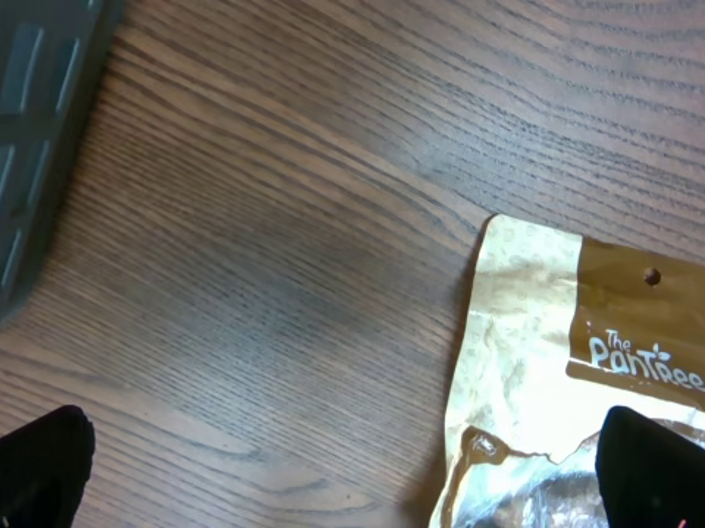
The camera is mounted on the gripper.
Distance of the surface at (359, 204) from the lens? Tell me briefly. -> 21.7cm.
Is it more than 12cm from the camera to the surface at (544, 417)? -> yes
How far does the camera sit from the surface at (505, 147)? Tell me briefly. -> Somewhere near 20.9cm.
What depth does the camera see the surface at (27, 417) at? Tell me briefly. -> Close to 25.1cm.
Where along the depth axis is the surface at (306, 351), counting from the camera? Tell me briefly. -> Estimated at 23.6cm.
